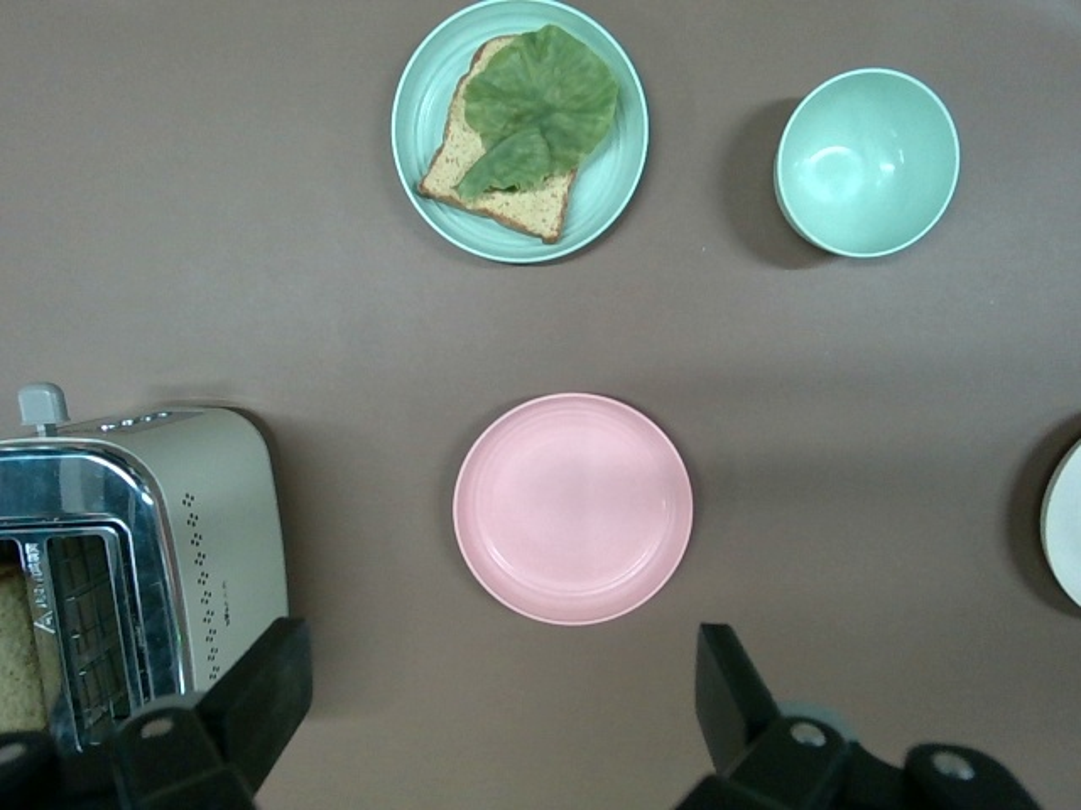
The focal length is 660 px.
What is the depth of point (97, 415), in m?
0.55
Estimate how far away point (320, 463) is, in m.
0.56
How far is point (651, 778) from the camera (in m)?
0.60
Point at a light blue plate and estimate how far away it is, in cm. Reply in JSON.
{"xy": [610, 176], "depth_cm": 51.5}
